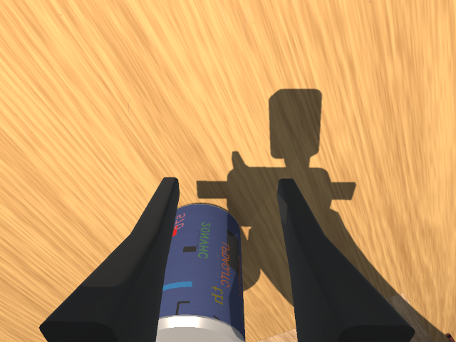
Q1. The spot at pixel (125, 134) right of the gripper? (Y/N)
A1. N

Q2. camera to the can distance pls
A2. 194 millimetres

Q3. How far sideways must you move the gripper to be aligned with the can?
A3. 17 millimetres left

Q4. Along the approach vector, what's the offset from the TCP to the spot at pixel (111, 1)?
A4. 122 millimetres

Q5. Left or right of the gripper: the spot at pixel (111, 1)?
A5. left

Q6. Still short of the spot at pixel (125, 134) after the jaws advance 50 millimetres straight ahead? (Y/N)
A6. Y

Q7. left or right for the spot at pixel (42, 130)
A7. left

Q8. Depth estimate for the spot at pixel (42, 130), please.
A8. 221 millimetres

